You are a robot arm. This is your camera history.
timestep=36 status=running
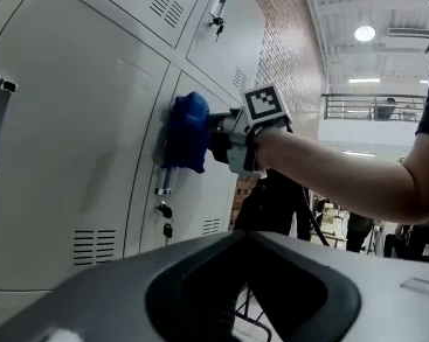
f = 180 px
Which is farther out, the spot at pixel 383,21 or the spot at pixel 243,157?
My answer is the spot at pixel 383,21.
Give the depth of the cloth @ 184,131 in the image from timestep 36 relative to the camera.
Around 30.6 cm.
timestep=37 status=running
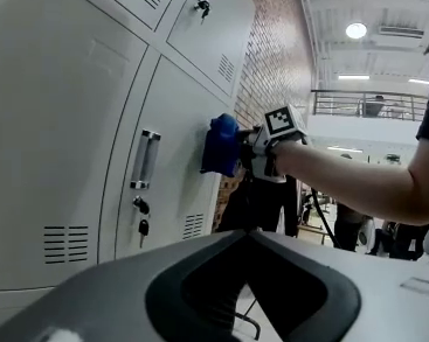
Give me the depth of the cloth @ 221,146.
Somewhere near 39.5 cm.
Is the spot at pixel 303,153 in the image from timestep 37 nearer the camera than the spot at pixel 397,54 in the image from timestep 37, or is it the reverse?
The spot at pixel 303,153 in the image from timestep 37 is closer to the camera.
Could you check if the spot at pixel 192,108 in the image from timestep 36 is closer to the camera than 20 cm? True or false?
False
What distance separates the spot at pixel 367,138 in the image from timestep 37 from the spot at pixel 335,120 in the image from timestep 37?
About 95.6 cm, straight-line.
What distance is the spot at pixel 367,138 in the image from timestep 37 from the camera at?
The camera is 337.2 cm from the spot at pixel 367,138 in the image from timestep 37.
